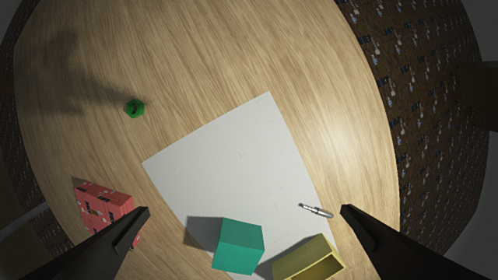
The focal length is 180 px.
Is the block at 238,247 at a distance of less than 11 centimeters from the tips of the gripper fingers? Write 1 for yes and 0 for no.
0
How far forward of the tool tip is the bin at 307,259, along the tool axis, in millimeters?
Along where the gripper points, the separation between its tips and the bin at 307,259 is 131 millimeters.
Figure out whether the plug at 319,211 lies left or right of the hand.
The lateral correction needed for the plug at 319,211 is to the right.
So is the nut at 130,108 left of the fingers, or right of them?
From the hand's current position, the nut at 130,108 is to the left.
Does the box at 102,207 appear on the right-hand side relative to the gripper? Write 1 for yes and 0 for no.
0
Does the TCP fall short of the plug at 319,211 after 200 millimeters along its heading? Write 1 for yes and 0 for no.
0
